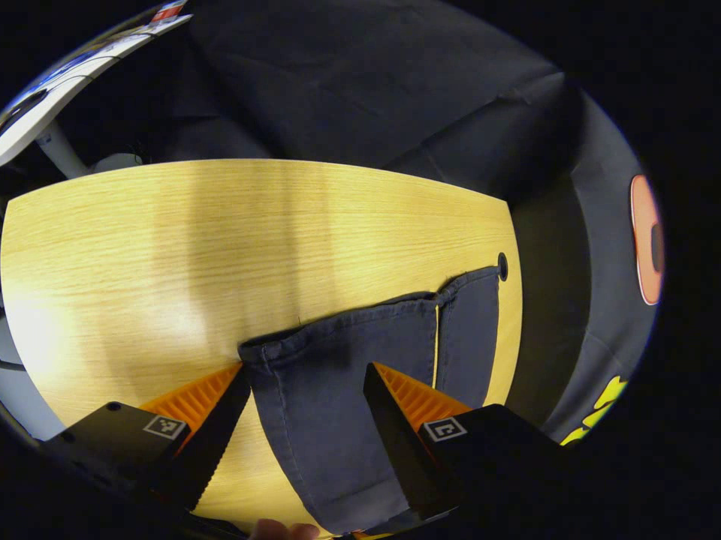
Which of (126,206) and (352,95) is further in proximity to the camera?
(352,95)

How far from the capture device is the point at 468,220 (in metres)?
0.296

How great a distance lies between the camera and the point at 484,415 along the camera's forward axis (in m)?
0.073

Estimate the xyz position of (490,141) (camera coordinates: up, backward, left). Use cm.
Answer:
(33.1, -42.4, -31.9)

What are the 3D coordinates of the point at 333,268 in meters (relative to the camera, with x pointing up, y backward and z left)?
(0.002, -0.168, 0.019)

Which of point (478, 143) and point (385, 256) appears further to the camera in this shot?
point (478, 143)

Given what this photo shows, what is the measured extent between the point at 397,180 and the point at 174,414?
0.257 meters

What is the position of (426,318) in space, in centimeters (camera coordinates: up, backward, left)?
(-5.1, -21.9, -6.4)

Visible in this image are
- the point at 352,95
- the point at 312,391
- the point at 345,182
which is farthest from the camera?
the point at 352,95

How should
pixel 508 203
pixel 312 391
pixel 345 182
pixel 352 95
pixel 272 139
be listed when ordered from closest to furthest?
pixel 312 391 → pixel 345 182 → pixel 352 95 → pixel 508 203 → pixel 272 139

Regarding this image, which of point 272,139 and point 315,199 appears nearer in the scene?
point 315,199

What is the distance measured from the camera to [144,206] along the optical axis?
0.307 ft

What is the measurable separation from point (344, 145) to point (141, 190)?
0.559 metres

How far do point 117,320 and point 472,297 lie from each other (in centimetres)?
32.5

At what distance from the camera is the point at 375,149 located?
545 mm

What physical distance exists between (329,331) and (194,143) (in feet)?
2.752

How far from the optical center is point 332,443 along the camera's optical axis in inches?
6.13

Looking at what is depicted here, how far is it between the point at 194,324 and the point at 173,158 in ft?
2.805

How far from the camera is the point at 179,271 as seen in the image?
0.108 meters

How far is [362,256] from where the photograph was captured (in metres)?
0.184

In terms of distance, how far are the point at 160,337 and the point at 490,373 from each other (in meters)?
0.441

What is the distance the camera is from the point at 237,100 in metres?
0.412

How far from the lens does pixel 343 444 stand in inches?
6.39
